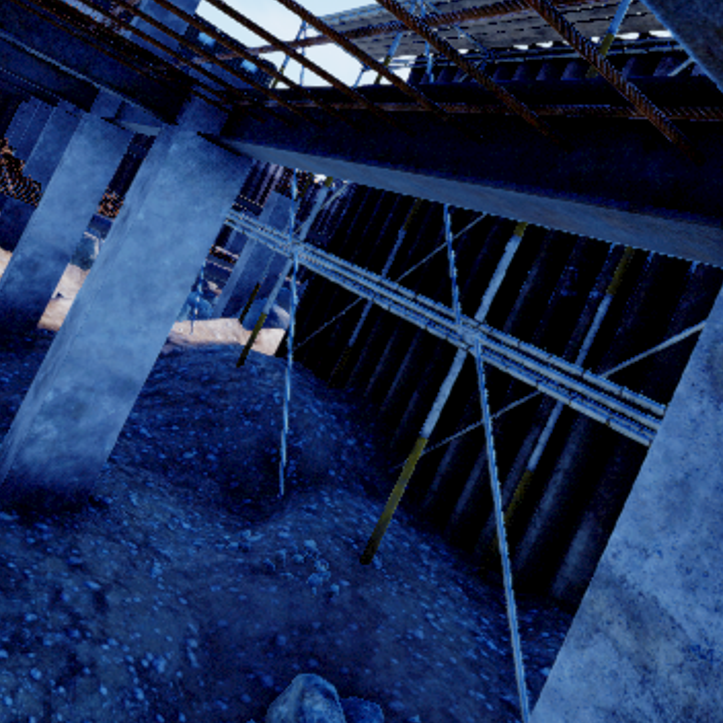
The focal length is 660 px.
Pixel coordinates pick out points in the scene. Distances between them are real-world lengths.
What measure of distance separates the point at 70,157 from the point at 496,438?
6.72 m

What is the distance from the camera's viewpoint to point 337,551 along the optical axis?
6.12 meters

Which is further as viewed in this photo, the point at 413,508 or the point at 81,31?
the point at 413,508

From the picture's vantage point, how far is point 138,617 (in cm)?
456

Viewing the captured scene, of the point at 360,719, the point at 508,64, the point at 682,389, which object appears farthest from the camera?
the point at 508,64

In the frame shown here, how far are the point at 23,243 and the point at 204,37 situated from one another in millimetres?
31950

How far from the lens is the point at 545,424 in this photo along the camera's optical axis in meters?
6.96

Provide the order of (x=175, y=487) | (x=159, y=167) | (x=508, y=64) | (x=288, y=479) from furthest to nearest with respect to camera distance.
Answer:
(x=508, y=64) > (x=288, y=479) > (x=175, y=487) > (x=159, y=167)

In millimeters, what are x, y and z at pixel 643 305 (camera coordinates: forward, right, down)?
(6364, 2832, -582)

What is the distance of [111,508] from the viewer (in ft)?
19.0

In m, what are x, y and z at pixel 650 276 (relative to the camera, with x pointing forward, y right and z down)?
(6.36, 2.91, -0.87)

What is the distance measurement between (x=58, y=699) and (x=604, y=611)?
335cm

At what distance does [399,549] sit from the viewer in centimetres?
672

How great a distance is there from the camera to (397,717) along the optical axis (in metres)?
4.45

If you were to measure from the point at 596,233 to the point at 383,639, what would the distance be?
402 cm

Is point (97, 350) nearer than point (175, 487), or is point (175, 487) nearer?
point (97, 350)

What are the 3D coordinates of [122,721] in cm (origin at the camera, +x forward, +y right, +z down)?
(383, -121, 181)

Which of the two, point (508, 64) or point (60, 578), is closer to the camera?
point (60, 578)

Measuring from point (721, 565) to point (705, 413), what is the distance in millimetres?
246

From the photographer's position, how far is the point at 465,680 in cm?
494

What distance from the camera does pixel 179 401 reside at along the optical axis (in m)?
8.47

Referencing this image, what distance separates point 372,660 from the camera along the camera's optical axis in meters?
4.91

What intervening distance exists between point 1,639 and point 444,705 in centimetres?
266
